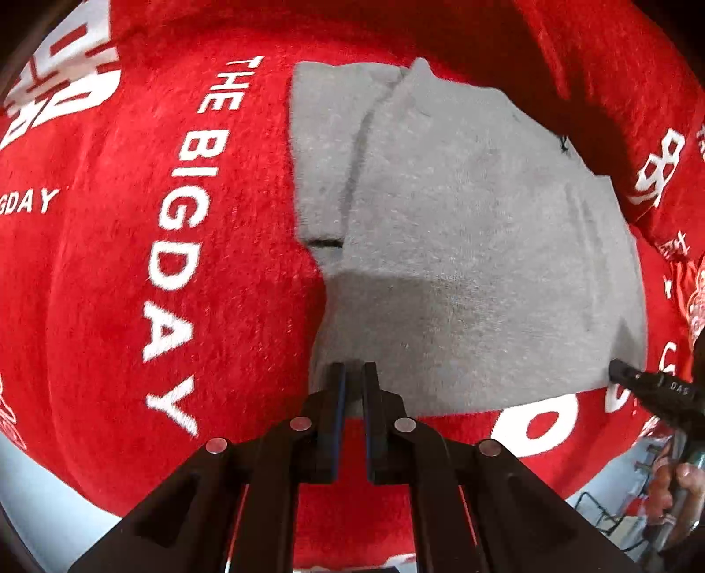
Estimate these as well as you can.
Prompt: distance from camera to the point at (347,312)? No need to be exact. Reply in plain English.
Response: Depth: 5 in.

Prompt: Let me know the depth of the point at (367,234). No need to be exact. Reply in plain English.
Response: Looks like 5 in.

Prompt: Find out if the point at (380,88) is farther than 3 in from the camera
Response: yep

